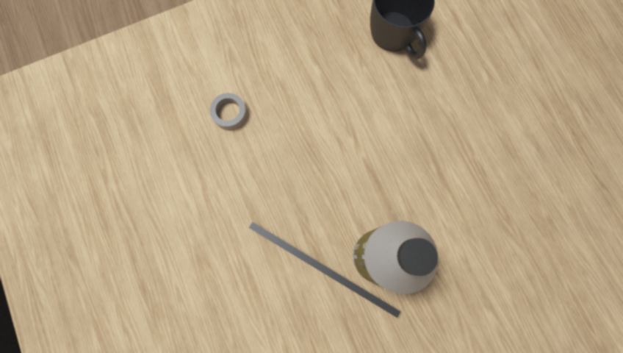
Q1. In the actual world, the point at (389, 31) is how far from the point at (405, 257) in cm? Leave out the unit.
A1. 31.2

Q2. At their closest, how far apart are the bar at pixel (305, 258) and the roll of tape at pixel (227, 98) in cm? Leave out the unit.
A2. 12.9

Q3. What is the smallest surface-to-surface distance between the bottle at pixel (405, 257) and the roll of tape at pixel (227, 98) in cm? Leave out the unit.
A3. 21.8

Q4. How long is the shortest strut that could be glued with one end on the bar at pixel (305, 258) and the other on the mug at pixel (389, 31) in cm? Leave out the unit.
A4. 29.5

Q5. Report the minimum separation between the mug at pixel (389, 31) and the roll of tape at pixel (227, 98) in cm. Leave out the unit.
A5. 20.0

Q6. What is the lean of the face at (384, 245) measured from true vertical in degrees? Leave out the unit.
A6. 29

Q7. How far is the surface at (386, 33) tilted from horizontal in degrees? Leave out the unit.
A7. 88

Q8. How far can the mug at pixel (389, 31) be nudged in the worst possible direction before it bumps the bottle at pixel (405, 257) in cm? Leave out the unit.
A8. 22.9

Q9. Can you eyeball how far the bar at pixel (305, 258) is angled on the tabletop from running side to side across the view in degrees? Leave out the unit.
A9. 31

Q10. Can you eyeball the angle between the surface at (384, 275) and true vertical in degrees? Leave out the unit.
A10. 29

